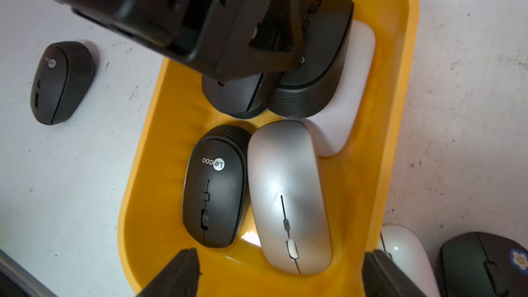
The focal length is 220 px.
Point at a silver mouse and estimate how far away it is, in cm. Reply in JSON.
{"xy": [286, 189], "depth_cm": 16.2}
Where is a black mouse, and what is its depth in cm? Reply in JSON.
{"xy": [64, 74], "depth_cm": 25.0}
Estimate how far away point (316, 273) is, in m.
0.17
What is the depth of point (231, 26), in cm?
7.4
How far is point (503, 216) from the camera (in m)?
0.16
